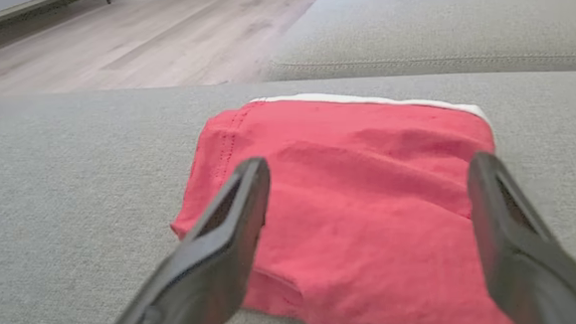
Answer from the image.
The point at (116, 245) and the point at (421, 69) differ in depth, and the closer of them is the point at (116, 245).
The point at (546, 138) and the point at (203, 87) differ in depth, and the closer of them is the point at (546, 138).
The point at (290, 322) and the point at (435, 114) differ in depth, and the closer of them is the point at (290, 322).
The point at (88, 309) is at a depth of 10.5 inches.
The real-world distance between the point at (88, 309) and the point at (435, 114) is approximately 8.4 inches.
